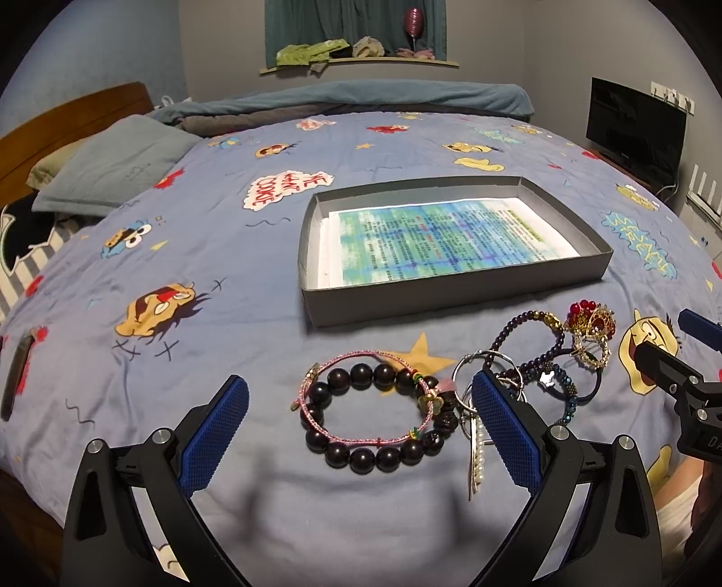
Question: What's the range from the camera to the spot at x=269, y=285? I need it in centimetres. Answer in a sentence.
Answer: The spot at x=269, y=285 has a depth from the camera of 25.6 centimetres.

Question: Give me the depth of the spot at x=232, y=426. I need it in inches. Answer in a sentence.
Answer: The camera is separated from the spot at x=232, y=426 by 3.5 inches.

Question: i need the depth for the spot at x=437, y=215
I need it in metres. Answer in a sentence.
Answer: The distance from the camera to the spot at x=437, y=215 is 0.321 metres.

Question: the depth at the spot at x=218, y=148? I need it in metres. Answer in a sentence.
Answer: The estimated depth of the spot at x=218, y=148 from the camera is 0.726 metres.

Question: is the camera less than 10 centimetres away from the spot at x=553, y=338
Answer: No

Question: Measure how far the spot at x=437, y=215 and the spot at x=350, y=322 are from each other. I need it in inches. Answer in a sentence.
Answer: The vector from the spot at x=437, y=215 to the spot at x=350, y=322 has a length of 7.6 inches.

